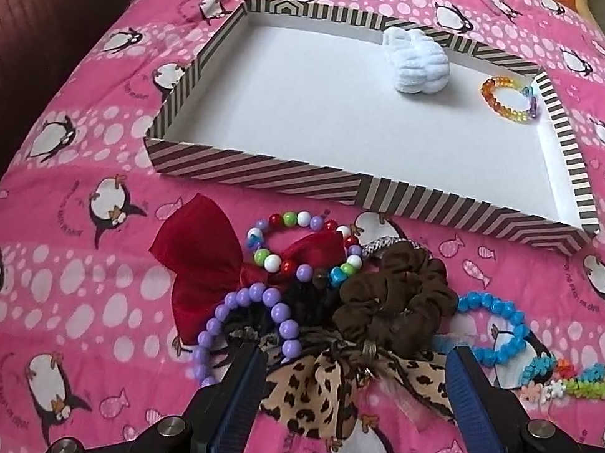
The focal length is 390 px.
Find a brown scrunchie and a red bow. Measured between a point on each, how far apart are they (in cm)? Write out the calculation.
Brown scrunchie: at (395, 306), depth ≈ 19.9 cm
Red bow: at (197, 245), depth ≈ 19.8 cm
Gap in the image plane ≈ 11.2 cm
Depth gap = 19.9 - 19.8 = 0.1 cm
Distance = √(gap in the image plane² + depth gap²) = √(11.2² + 0.1²) = 11.2 cm
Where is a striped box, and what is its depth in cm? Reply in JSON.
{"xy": [388, 197], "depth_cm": 23.9}
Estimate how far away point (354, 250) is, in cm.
22.8
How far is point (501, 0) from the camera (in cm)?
44.4
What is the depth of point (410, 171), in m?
0.282
